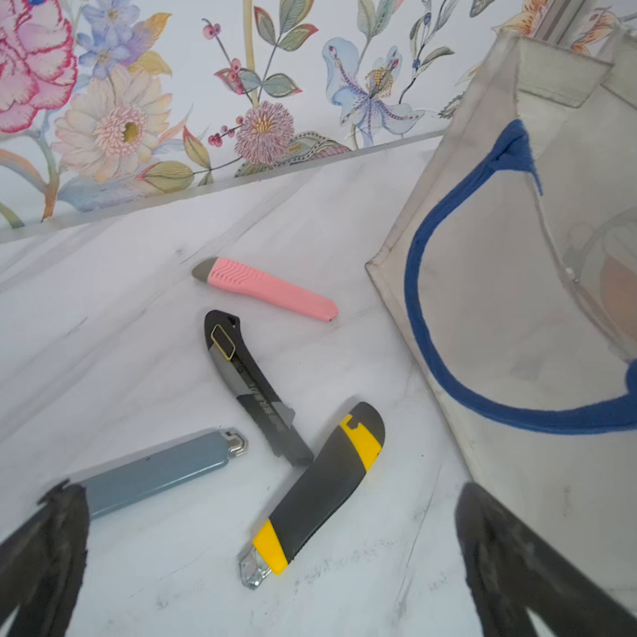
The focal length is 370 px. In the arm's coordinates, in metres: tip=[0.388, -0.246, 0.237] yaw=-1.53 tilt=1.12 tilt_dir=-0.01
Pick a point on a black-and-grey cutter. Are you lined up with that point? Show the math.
Black-and-grey cutter: pixel (274, 416)
Where the gripper would land if it went straight down: (242, 565)
Gap right in the image ≈ 0.022 m
Gap up in the image ≈ 0.100 m
Image right, in the arm's axes = (cos(yaw), sin(yaw)) = (cos(-1.53), sin(-1.53)) = (0.041, -0.999)
Image up, in the arm's axes = (-sin(yaw), cos(yaw)) = (0.999, 0.041)
Move = gap right × image right + gap up × image up = 0.022 × (0.041, -0.999) + 0.100 × (0.999, 0.041) = (0.101, -0.018) m
New position = tip + move = (0.388, -0.246) + (0.101, -0.018) = (0.489, -0.264) m
Length of the move = √(0.101² + (-0.018)²) = 0.103 m
Lined up (within 0.02 m)? 0.103 ≥ 0.02, so no
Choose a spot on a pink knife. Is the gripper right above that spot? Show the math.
Pink knife: pixel (221, 272)
Where the gripper would land if it went straight down: (242, 565)
Gap right in the image ≈ -0.034 m
Gap up in the image ≈ 0.241 m
Image right, in the arm's axes = (cos(yaw), sin(yaw)) = (cos(-1.53), sin(-1.53)) = (0.041, -0.999)
Image up, in the arm's axes = (-sin(yaw), cos(yaw)) = (0.999, 0.041)
Move = gap right × image right + gap up × image up = -0.034 × (0.041, -0.999) + 0.241 × (0.999, 0.041) = (0.239, 0.044) m
New position = tip + move = (0.388, -0.246) + (0.239, 0.044) = (0.627, -0.202) m
Length of the move = √(0.239² + 0.044²) = 0.243 m
Lined up (within 0.02 m)? 0.243 ≥ 0.02, so no
